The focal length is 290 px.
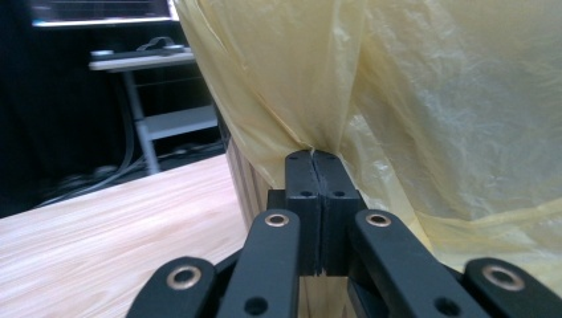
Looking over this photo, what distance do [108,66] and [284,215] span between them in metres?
1.455

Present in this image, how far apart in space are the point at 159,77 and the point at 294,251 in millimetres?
1934

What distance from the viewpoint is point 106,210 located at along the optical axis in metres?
0.415

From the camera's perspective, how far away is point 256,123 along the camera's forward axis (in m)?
0.122

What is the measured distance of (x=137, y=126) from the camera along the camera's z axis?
1640mm

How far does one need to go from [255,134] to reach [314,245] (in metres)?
0.058

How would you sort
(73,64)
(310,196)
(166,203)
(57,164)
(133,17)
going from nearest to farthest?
(310,196), (166,203), (133,17), (73,64), (57,164)

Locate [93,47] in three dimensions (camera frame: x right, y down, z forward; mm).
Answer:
(-1033, -622, 1571)

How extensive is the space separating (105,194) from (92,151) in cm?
162.9

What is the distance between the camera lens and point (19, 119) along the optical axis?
1570 millimetres

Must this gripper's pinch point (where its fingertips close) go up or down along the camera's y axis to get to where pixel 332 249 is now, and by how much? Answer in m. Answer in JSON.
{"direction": "down", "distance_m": 0.019}

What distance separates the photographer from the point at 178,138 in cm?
208.4

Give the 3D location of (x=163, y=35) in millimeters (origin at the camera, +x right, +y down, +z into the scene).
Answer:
(-683, -728, 1666)

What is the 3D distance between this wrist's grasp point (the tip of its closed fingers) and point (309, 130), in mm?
22

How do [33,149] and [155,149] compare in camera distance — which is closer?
[33,149]

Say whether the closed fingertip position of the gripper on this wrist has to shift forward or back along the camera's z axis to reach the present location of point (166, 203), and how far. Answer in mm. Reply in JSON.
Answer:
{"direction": "forward", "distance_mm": 311}

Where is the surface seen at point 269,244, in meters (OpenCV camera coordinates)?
(-0.002, 0.019, 0.064)

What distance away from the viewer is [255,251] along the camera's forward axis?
2.41 inches

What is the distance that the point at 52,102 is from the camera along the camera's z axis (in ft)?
5.327

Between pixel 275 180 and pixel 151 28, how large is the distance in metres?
1.830

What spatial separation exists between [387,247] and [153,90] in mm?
1949

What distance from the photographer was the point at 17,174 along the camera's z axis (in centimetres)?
141.0

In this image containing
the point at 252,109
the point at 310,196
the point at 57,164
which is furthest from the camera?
the point at 57,164

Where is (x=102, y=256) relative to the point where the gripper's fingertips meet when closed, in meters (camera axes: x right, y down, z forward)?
(-0.218, 0.106, 0.220)

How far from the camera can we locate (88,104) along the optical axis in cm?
169.7

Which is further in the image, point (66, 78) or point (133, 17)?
point (66, 78)
